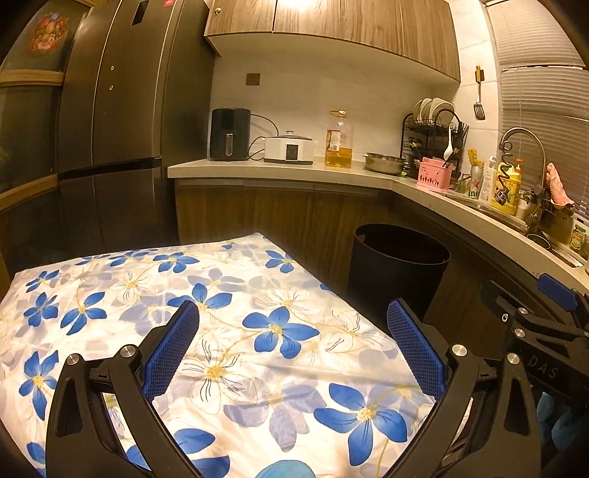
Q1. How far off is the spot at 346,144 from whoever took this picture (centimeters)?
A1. The spot at 346,144 sits about 117.9 cm away.

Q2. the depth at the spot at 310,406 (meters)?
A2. Its depth is about 0.192 m.

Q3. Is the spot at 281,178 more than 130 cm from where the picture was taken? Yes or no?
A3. No.

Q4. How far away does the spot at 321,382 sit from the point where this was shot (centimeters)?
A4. About 22.1 cm.

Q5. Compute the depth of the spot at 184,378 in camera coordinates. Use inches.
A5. That's 7.8 in.

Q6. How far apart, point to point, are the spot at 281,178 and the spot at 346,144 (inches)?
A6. Just about 21.2 in.

